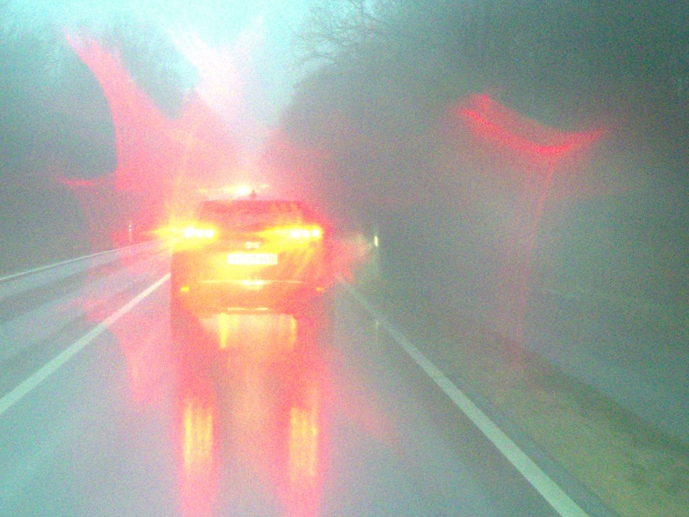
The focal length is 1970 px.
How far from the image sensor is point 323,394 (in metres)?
19.9

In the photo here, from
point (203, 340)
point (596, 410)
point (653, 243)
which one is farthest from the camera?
point (653, 243)

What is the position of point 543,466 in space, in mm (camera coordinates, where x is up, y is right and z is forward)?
(-1167, 1121, 11210)

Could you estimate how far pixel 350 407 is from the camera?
20065 millimetres

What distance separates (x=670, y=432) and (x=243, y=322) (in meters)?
7.21

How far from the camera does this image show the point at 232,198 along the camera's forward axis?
1996 centimetres

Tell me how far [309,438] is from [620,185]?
102 feet

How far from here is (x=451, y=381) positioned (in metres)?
16.4

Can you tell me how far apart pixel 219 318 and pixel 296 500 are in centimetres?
197

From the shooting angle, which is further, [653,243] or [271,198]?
[653,243]

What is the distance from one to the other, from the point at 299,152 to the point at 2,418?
714 centimetres

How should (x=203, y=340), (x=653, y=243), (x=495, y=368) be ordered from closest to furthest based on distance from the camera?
1. (x=495, y=368)
2. (x=203, y=340)
3. (x=653, y=243)

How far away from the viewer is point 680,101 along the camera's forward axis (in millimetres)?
44152

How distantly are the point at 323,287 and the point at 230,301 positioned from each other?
94cm

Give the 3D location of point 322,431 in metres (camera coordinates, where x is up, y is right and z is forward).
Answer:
(-1.73, -0.22, 19.94)

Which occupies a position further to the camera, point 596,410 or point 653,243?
point 653,243

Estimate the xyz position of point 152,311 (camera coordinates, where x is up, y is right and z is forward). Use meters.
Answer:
(-0.53, -1.94, 19.86)

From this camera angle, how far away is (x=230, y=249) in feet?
65.1

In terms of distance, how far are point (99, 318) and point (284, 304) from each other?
189 centimetres

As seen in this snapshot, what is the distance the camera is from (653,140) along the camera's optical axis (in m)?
44.9

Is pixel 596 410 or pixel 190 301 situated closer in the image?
pixel 596 410

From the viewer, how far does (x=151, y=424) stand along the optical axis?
19.6 m

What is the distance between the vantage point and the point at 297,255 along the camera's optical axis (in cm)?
1984
